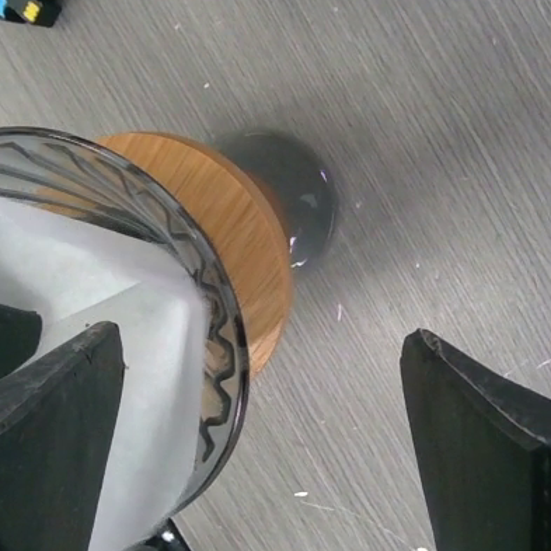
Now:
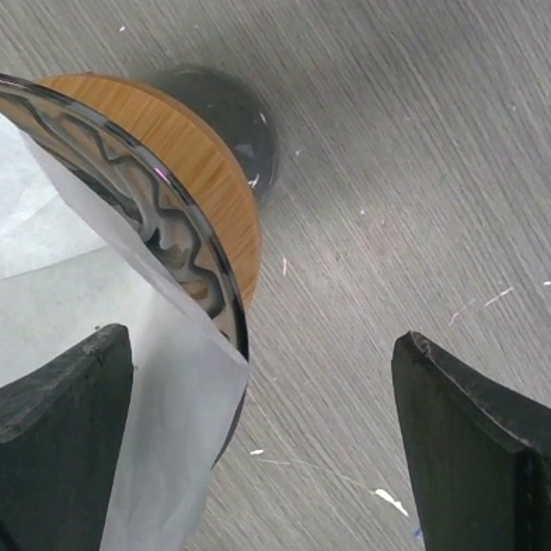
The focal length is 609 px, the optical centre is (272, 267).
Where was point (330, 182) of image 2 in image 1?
[387, 235]
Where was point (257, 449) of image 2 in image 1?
[301, 491]
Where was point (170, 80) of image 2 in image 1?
[245, 133]
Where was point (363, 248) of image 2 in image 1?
[417, 301]
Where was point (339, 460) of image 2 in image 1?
[382, 512]
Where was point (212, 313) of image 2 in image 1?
moved
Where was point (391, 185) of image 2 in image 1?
[447, 241]
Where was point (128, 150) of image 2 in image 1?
moved
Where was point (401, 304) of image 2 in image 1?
hidden
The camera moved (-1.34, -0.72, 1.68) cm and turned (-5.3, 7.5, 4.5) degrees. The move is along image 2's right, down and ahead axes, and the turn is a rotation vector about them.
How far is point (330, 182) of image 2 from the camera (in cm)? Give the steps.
Same point in image 1: (387, 235)
Lens distortion: small
With the camera's turn undone = (387, 235) rotated by (5.3, -7.5, -4.5) degrees = (302, 173)
Parallax in x = 302 - 330 = -28 px
Pixels from centre = 302 - 272 = 30 px
Depth = (focal length · move right - pixels from centre · move ahead) / parallax = (609 · (-1.34) - 30 · 1.68) / (-28) = (-816.06 - 50.4) / (-28) = -866.46 / (-28) = 30.9 cm
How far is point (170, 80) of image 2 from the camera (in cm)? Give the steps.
Same point in image 1: (245, 133)
Lens distortion: small
With the camera's turn undone = (245, 133) rotated by (5.3, -7.5, -4.5) degrees = (149, 76)
Parallax in x = 149 - 170 = -21 px
Pixels from centre = 149 - 272 = -123 px
Depth = (focal length · move right - pixels from centre · move ahead) / parallax = (609 · (-1.34) - (-123) · 1.68) / (-21) = (-816.06 - (-206.64)) / (-21) = -609.42 / (-21) = 29.0 cm
